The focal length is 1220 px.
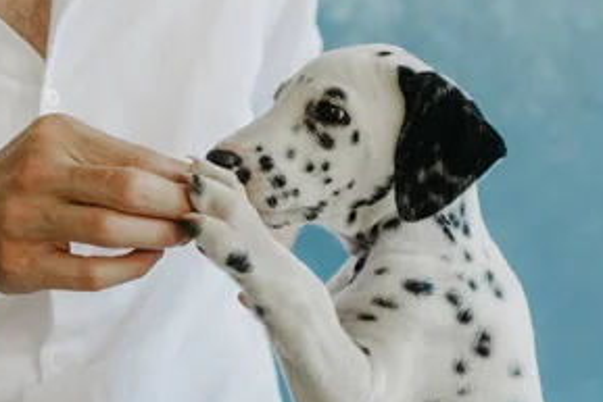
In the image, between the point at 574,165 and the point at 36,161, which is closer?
the point at 36,161

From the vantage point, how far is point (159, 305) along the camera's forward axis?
3.85ft

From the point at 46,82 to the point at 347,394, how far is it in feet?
1.67

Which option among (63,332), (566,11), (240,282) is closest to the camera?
(240,282)

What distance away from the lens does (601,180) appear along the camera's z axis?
249cm

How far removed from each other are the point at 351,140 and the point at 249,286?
0.47 ft

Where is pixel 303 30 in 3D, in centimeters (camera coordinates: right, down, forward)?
(0, -19, 136)

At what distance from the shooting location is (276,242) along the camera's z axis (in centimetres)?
73

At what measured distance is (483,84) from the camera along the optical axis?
2.43 metres

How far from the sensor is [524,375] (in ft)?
2.72

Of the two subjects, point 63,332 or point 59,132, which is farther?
point 63,332

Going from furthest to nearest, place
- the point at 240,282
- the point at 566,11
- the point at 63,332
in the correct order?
1. the point at 566,11
2. the point at 63,332
3. the point at 240,282

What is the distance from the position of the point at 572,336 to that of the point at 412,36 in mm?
692

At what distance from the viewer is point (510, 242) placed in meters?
2.48

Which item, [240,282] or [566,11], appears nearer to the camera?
[240,282]

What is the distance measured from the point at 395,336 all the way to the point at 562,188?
1757 millimetres

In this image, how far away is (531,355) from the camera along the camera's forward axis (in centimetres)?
85

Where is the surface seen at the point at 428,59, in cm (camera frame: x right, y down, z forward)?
(25, -28, 242)

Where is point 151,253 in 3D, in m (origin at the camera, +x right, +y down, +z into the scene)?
(-0.10, 0.04, 0.82)

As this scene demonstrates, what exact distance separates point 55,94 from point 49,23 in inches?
3.4

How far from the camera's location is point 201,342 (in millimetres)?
1203

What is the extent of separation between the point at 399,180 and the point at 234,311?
476mm

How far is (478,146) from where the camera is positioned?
79 cm
